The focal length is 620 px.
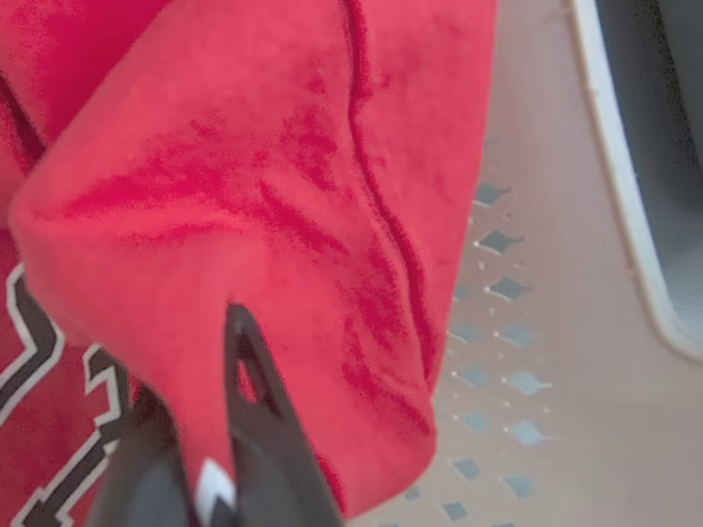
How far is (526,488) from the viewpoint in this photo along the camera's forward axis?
0.167 m

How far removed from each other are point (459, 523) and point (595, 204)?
0.090 meters

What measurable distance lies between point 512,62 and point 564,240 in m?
0.042

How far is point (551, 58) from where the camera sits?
14.0 cm

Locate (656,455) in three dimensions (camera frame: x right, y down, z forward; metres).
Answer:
(0.067, 0.043, 0.150)

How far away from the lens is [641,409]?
152 mm

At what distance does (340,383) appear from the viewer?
0.122 metres

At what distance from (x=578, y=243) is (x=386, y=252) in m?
0.055

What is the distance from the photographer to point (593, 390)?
6.22 inches

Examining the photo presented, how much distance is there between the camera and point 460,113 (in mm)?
127

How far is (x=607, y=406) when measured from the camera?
0.156 meters

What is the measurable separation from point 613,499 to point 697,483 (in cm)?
1.8

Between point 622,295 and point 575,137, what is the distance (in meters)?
0.036

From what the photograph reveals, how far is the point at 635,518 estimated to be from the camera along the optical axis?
150mm

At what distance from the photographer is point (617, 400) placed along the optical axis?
155 mm

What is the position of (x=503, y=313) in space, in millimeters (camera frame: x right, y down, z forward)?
(38, 13, 169)

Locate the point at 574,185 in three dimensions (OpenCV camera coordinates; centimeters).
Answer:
(4.8, -1.7, 14.8)
